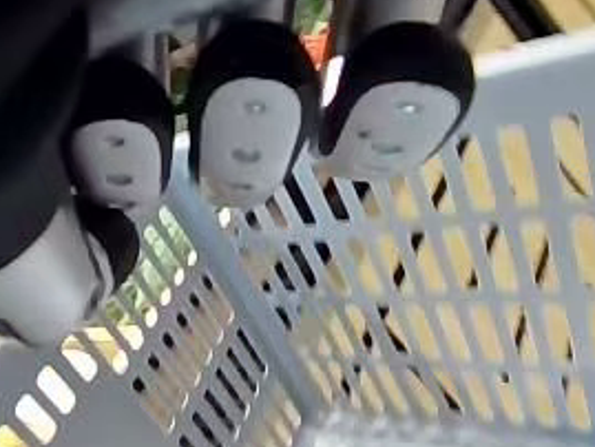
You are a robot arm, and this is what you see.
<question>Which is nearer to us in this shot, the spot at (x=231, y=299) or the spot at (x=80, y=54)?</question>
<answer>spot at (x=80, y=54)</answer>
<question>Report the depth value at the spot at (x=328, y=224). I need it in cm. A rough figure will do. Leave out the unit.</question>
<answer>31</answer>
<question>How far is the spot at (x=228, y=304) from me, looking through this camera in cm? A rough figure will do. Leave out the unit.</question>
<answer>34</answer>
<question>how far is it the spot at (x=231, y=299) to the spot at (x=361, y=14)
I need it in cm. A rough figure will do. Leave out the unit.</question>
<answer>25</answer>
